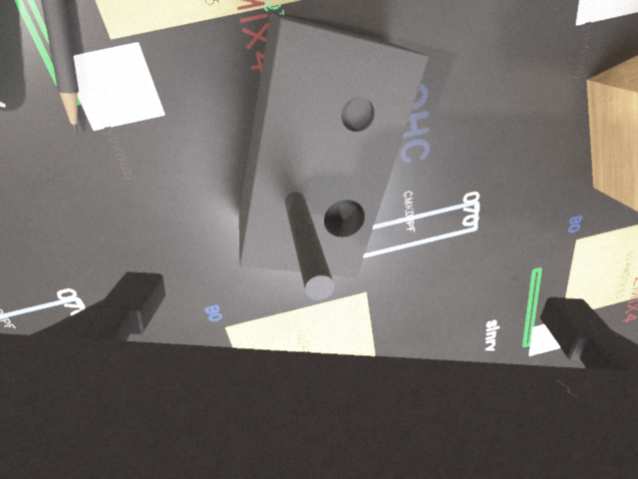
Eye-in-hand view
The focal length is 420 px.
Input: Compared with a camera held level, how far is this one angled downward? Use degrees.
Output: 58°
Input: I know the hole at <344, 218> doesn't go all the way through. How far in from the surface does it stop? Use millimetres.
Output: 18mm
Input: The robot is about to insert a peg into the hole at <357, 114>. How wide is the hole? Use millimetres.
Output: 15mm
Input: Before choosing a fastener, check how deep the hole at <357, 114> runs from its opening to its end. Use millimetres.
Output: 6mm
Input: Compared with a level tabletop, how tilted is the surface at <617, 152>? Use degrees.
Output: 90°
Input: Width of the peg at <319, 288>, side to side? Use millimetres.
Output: 10mm
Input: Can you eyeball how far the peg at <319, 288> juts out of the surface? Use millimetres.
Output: 69mm
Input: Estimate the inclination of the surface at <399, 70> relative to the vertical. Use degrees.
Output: 90°
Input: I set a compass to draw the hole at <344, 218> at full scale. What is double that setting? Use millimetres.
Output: 21mm
